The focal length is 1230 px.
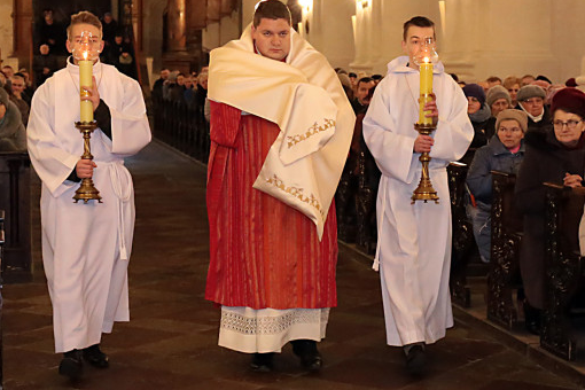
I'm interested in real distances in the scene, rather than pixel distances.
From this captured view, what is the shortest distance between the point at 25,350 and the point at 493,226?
8.94 feet

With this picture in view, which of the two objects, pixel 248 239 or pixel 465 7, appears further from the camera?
pixel 465 7

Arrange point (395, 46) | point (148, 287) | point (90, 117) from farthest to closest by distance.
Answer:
point (395, 46), point (148, 287), point (90, 117)

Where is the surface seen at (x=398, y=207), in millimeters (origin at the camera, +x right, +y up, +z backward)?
(534, -60, -6212)

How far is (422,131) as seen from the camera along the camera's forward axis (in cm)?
575

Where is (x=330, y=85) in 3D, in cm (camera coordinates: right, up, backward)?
(19, 54, -604)

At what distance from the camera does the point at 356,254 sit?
986 cm

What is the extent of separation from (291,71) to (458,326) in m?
2.15

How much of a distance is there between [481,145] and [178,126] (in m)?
12.7

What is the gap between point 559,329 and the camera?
20.5ft

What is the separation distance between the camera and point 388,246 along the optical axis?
6.26 meters

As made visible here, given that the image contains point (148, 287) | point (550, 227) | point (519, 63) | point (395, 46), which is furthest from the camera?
point (395, 46)

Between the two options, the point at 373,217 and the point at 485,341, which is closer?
the point at 485,341

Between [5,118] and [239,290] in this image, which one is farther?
[5,118]

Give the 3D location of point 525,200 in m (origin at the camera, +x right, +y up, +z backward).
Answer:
(1.23, -0.03, -6.50)

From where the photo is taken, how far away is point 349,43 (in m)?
21.5

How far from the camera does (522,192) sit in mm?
6538

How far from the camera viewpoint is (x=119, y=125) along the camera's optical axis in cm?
614

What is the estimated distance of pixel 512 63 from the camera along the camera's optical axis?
43.7ft

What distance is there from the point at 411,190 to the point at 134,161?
13.4m

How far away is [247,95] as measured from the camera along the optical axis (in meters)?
5.93

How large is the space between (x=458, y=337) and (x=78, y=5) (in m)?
26.8

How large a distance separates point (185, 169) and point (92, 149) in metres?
11.4
